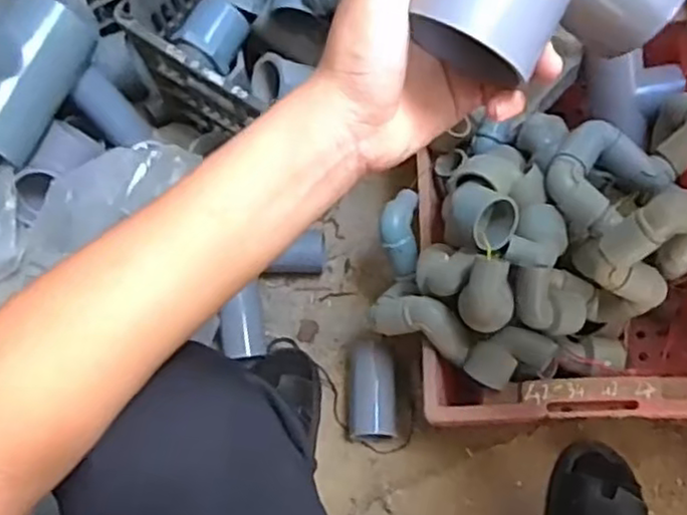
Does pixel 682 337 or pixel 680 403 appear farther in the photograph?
pixel 682 337

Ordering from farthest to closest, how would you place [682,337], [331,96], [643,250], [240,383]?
[682,337] > [643,250] > [240,383] > [331,96]

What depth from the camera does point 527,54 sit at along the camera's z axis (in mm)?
311

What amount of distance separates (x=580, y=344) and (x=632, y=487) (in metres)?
0.184

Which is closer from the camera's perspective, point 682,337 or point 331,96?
point 331,96

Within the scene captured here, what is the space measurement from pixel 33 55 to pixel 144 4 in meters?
0.138

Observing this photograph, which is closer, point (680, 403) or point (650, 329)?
point (680, 403)

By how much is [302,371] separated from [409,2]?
0.628 m

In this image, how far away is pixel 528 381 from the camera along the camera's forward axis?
702 millimetres

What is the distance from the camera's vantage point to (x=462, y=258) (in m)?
0.705

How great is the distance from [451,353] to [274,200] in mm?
426

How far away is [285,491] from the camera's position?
0.378m

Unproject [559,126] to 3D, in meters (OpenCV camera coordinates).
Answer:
(0.277, -0.163, 0.874)

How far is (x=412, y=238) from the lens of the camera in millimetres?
802

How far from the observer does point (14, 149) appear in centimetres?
85.2

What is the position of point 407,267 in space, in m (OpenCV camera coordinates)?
(0.077, 0.014, 0.799)

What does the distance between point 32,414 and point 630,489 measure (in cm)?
67.0

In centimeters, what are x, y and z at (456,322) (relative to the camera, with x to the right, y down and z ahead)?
(12.1, 7.0, 71.2)

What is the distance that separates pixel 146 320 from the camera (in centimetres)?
32.5

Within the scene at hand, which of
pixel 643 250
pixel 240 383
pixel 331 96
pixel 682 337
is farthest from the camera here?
pixel 682 337

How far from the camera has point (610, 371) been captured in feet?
2.330

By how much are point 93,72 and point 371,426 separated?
56.8cm

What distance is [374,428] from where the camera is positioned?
0.811m
